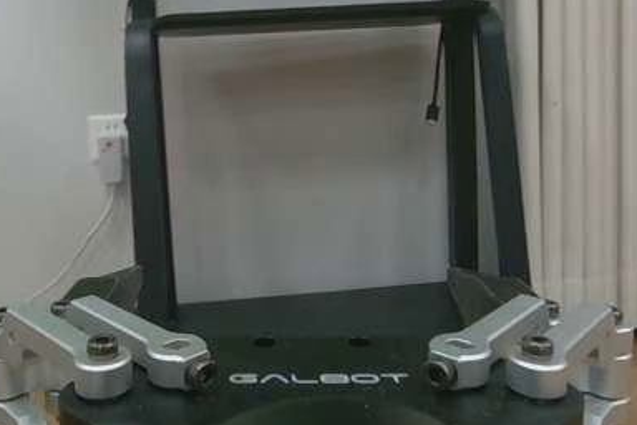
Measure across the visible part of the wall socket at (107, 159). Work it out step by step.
Physical size ~ 12.2 cm
Endpoints: (107, 115), (107, 183)
Apparent size = 183 - 115 = 68 px
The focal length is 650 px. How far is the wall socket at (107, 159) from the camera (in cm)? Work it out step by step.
Distance from the camera = focal length * physical size / apparent size = 650 * 12.2 / 68 = 116.6 cm
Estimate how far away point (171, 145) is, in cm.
118.1
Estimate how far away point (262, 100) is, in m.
1.179
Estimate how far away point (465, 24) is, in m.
1.053
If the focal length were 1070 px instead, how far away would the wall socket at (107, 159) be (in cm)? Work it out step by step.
Distance from the camera = focal length * physical size / apparent size = 1070 * 12.2 / 68 = 192.0 cm
